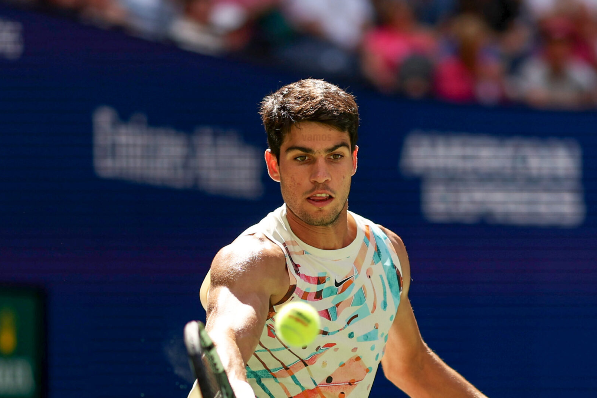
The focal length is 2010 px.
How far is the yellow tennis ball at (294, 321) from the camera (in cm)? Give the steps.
Endpoints: (296, 301), (296, 347)
Physical size ≈ 13.0 cm
Apparent size = 347 - 301 = 46 px
Depth = focal length × physical size / apparent size = 2010 × 13.0 / 46 = 568.0 cm
